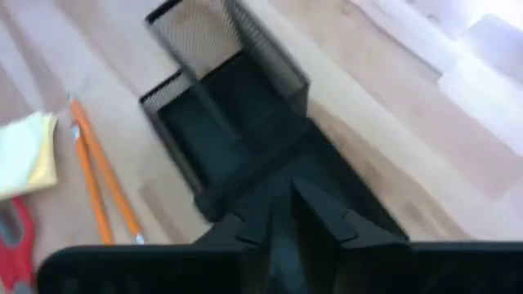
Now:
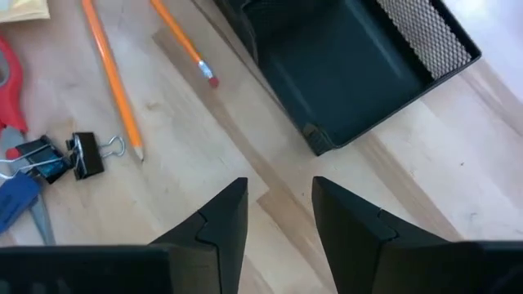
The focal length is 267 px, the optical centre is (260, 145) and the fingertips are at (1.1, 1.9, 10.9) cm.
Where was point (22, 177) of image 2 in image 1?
out of view
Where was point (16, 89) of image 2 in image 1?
[29, 246]
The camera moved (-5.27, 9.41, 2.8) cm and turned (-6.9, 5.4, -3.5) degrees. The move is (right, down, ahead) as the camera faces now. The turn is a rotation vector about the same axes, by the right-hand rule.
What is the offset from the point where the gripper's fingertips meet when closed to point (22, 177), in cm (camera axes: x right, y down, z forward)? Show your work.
Match in image 1: out of view, so can't triangulate
Depth: about 19.0 cm
Right of the camera: about -17.2 cm
Down from the camera: about 2.3 cm
Offset = (right, down, depth) - fingertips = (-17.2, 2.3, 19.0) - (1.1, 1.9, 10.9) = (-18.3, 0.4, 8.1) cm
Between the fingers? no
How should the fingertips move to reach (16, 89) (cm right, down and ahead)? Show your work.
Match in image 1: (29, 246)
Lens distortion: small
Without the rotation = (29, 246) rotated by (6.9, -5.4, 3.5) degrees = (-15, 203)
Disparity in y = 203 - 89 = 114 px
Pixels from centre = 203 - 145 = 58 px
Depth = (focal length * move down - pixels from centre * move ahead) / disparity = (267 * 9.41 - 58 * 2.8) / 114 = (2512.47 - 162.4) / 114 = 2350.07 / 114 = 20.6 cm
Right of the camera: about -19.1 cm
Down from the camera: about -4.4 cm
Offset = (right, down, depth) - fingertips = (-19.1, -4.4, 20.6) - (1.1, 1.9, 10.9) = (-20.2, -6.3, 9.7) cm
Between the fingers? no
